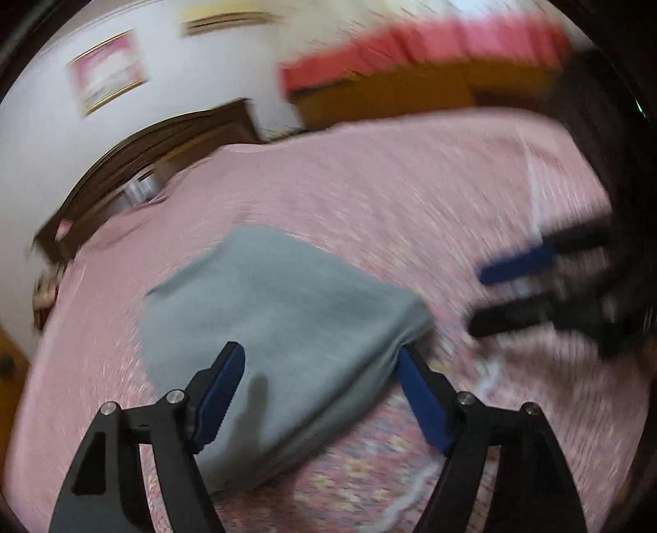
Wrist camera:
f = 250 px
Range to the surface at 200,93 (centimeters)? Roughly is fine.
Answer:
Close to 159 centimeters.
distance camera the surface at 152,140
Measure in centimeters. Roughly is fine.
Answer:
Estimated at 149 centimeters.
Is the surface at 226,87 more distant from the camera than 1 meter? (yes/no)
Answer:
Yes
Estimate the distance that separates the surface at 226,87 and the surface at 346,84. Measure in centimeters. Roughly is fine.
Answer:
Best guess: 109 centimeters.
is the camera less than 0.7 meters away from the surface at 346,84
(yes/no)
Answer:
No
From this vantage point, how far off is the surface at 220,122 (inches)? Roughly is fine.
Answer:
About 70 inches from the camera.
